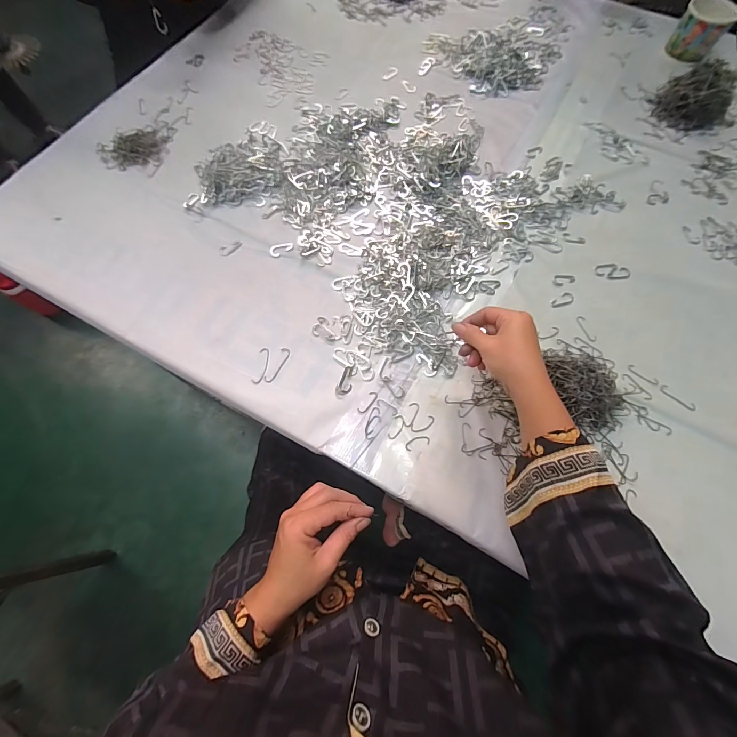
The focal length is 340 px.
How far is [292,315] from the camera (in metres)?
0.49

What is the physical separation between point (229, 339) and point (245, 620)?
0.33 meters

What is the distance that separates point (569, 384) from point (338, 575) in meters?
0.36

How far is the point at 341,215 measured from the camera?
565 mm

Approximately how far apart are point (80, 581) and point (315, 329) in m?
1.30

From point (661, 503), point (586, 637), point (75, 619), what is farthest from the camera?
point (75, 619)

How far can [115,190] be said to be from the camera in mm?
587

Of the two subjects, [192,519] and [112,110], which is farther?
[192,519]

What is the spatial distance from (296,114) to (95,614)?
153.7cm

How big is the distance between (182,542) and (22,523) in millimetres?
518

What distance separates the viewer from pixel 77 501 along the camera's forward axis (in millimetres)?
1141

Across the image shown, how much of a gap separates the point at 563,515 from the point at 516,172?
0.57m

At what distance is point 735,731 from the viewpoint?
0.17 metres

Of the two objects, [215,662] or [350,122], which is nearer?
[215,662]

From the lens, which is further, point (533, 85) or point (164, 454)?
point (164, 454)

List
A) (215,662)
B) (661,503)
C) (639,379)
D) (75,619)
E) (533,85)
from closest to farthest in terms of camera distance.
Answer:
(215,662)
(661,503)
(639,379)
(533,85)
(75,619)

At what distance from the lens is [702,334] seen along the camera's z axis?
487mm

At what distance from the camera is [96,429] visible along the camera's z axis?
1.32 metres

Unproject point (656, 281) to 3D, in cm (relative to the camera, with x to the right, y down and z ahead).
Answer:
(44.4, -13.4, 52.5)

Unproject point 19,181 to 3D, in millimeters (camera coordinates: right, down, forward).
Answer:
(-595, -319, 581)

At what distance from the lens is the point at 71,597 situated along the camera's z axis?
1.10 metres

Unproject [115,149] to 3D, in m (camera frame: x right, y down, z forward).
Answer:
(-0.459, -0.398, 0.617)

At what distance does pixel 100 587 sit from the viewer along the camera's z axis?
3.652 feet
